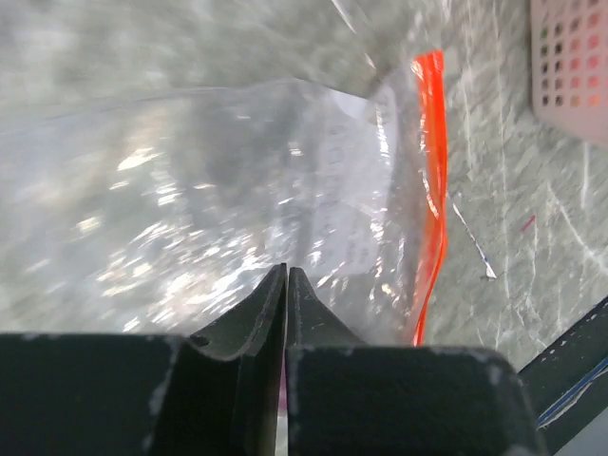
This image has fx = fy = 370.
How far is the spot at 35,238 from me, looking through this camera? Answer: 8.2 in
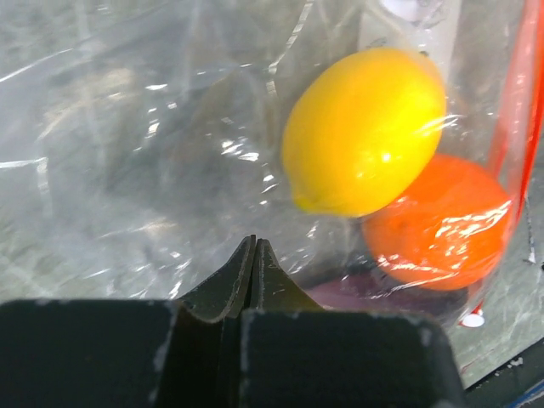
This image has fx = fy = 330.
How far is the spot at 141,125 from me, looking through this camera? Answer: 6.5 in
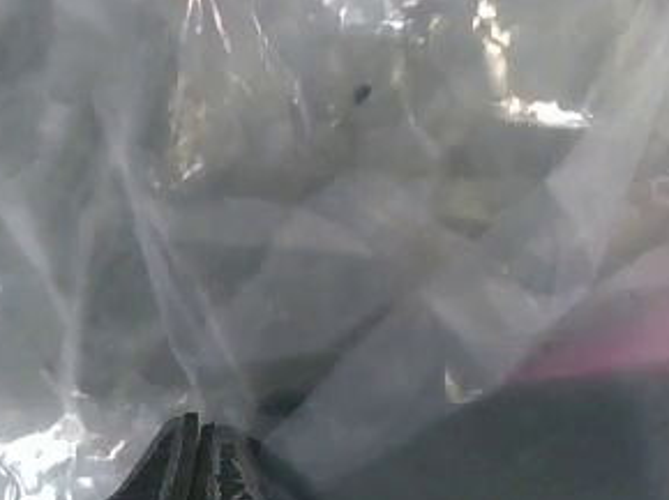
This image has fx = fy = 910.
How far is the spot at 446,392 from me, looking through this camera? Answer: 6.4 in
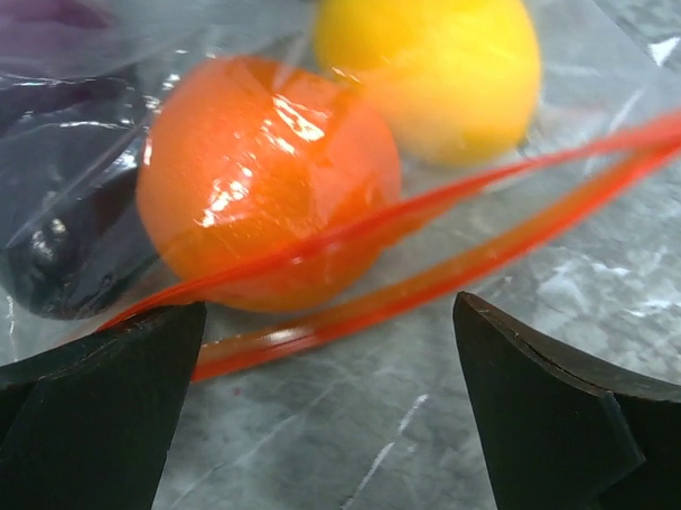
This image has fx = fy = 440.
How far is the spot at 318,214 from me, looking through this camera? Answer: 5.0 in
